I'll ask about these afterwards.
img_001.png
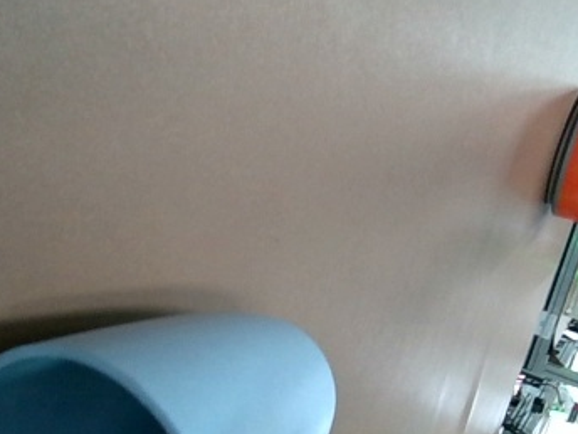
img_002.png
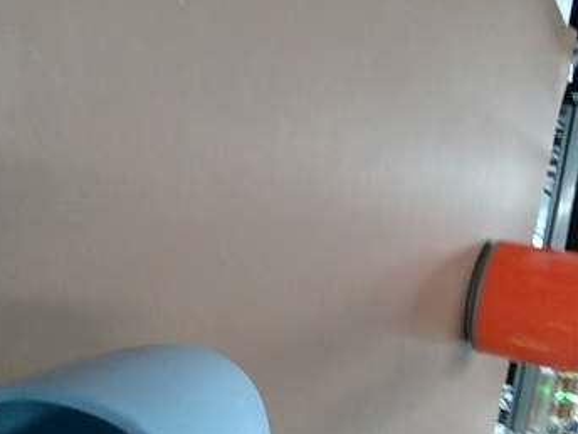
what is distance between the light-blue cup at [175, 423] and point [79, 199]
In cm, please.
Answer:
Around 17.9 centimetres
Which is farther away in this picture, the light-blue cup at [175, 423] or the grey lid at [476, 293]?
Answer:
The grey lid
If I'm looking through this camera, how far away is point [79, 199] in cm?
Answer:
Around 28.8 centimetres
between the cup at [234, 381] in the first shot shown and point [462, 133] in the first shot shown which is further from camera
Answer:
Point [462, 133] in the first shot shown
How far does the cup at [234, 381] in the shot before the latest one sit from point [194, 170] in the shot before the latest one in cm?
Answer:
Around 8.0 centimetres
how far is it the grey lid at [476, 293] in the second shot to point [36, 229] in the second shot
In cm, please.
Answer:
Around 81.3 centimetres
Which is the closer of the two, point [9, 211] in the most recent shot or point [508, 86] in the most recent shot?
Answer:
Point [9, 211] in the most recent shot
